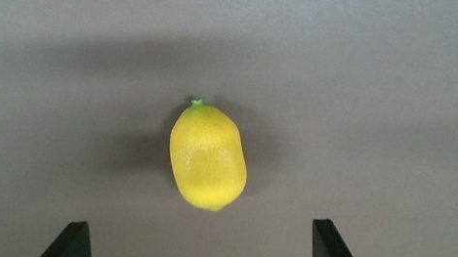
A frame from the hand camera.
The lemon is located 4.9 inches from the end effector's fingertips.
